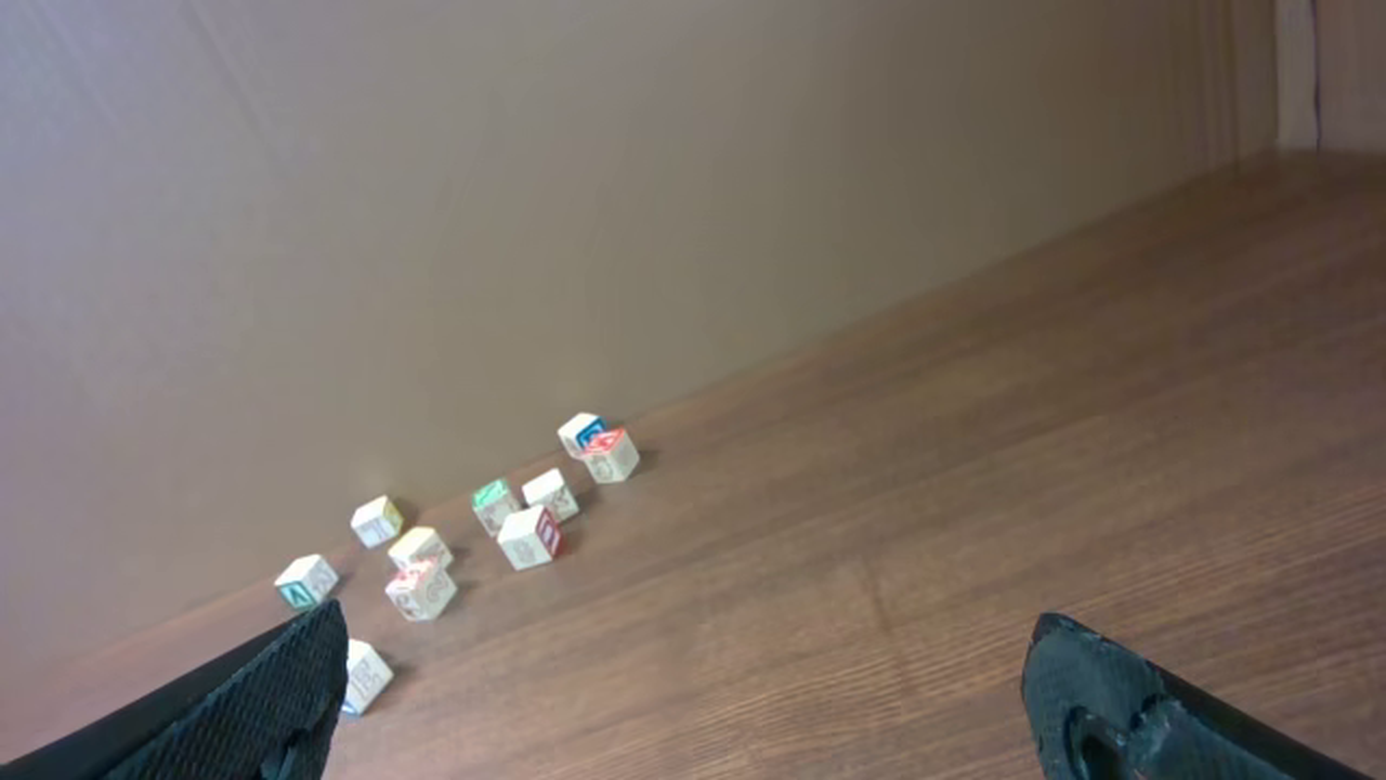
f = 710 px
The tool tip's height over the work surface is 7.5in.
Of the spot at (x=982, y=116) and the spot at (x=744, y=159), the spot at (x=744, y=159) is higher.
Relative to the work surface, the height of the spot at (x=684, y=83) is 9.5in.
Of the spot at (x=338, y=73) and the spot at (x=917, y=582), the spot at (x=338, y=73) is higher.
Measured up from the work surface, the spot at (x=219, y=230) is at 11.5in.
